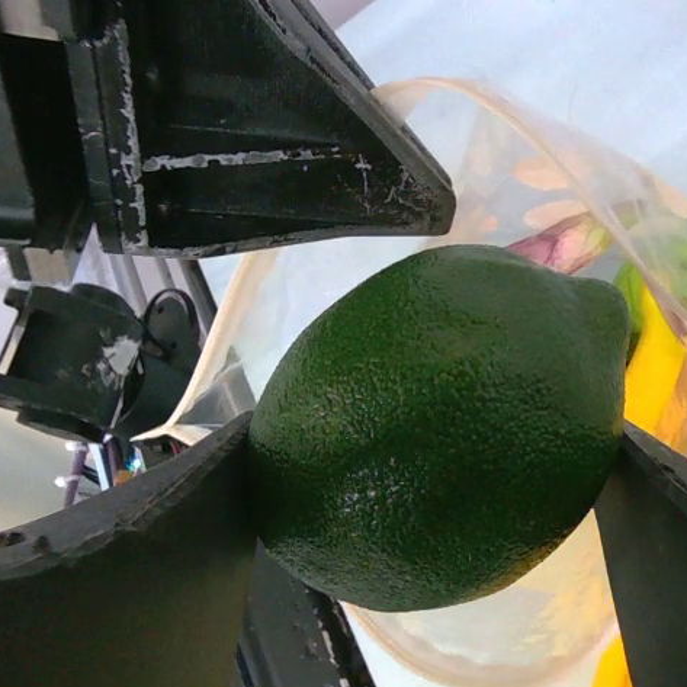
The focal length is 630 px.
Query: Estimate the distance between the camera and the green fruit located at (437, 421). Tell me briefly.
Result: Around 100 mm.
